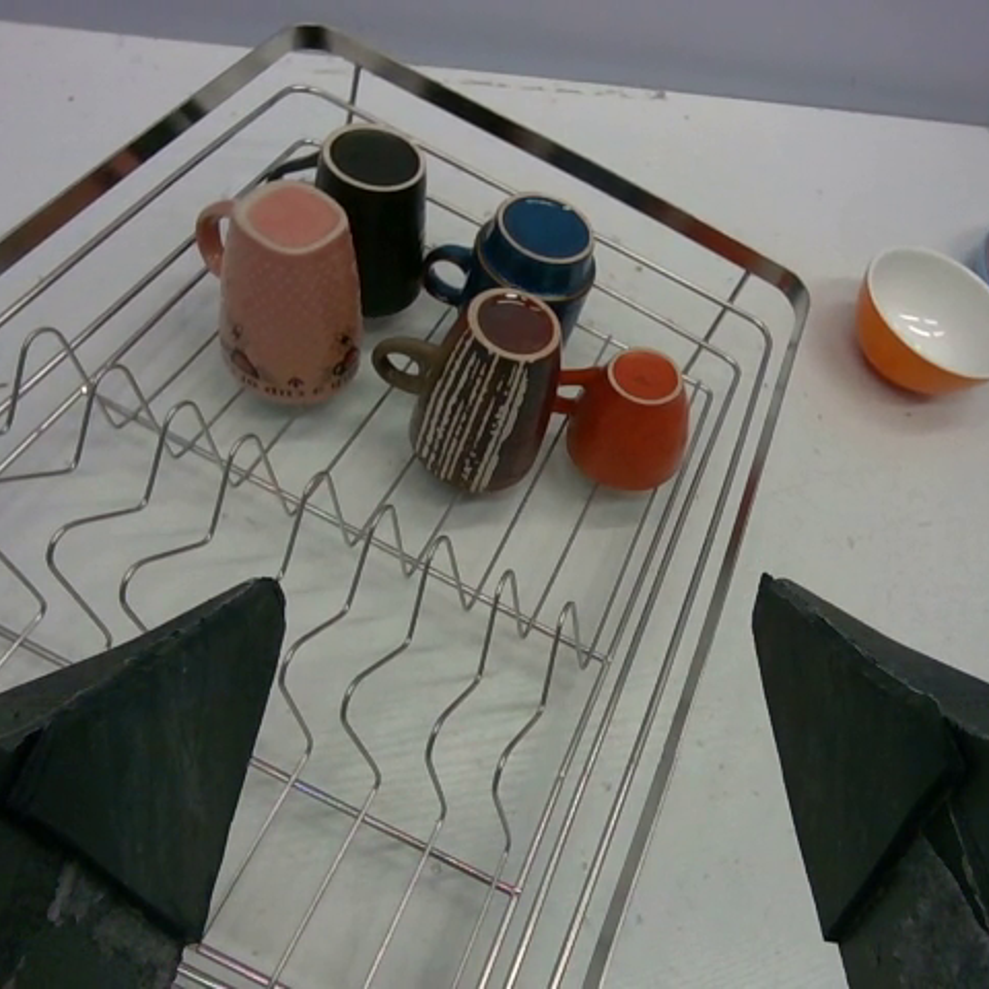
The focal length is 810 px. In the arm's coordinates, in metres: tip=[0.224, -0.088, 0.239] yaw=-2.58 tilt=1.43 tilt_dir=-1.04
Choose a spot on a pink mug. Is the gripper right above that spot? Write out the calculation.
Pink mug: at (283, 262)
Where the gripper would land: (386, 852)
Error right in the picture ≈ -0.077 m
Error up in the picture ≈ 0.203 m
Picture right, in the arm's axes = (cos(yaw), sin(yaw)) = (cos(-2.58), sin(-2.58)) = (-0.846, -0.533)
Picture up, in the arm's axes = (-sin(yaw), cos(yaw)) = (0.533, -0.846)
Move = error right × picture right + error up × picture up = -0.077 × (-0.846, -0.533) + 0.203 × (0.533, -0.846) = (0.173, -0.131) m
Target = tip + move = (0.224, -0.088) + (0.173, -0.131) = (0.397, -0.219) m
Distance to move = √(0.173² + (-0.131)²) = 0.217 m
Lined up (within 0.02 m)? 0.217 ≥ 0.02, so no
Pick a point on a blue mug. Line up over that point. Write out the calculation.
Blue mug: at (534, 248)
Where the gripper would land: (386, 852)
Error right in the picture ≈ 0.029 m
Error up in the picture ≈ 0.250 m
Picture right, in the arm's axes = (cos(yaw), sin(yaw)) = (cos(-2.58), sin(-2.58)) = (-0.846, -0.533)
Picture up, in the arm's axes = (-sin(yaw), cos(yaw)) = (0.533, -0.846)
Move = error right × picture right + error up × picture up = 0.029 × (-0.846, -0.533) + 0.250 × (0.533, -0.846) = (0.109, -0.227) m
Target = tip + move = (0.224, -0.088) + (0.109, -0.227) = (0.333, -0.315) m
Distance to move = √(0.109² + (-0.227)²) = 0.252 m
Lined up already (within 0.02 m)? 0.252 ≥ 0.02, so no
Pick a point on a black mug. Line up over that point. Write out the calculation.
Black mug: at (369, 165)
Where the gripper would land: (386, 852)
Error right in the picture ≈ -0.052 m
Error up in the picture ≈ 0.282 m
Picture right, in the arm's axes = (cos(yaw), sin(yaw)) = (cos(-2.58), sin(-2.58)) = (-0.846, -0.533)
Picture up, in the arm's axes = (-sin(yaw), cos(yaw)) = (0.533, -0.846)
Move = error right × picture right + error up × picture up = -0.052 × (-0.846, -0.533) + 0.282 × (0.533, -0.846) = (0.194, -0.211) m
Target = tip + move = (0.224, -0.088) + (0.194, -0.211) = (0.418, -0.299) m
Distance to move = √(0.194² + (-0.211)²) = 0.287 m
Lined up already (within 0.02 m)? 0.287 ≥ 0.02, so no
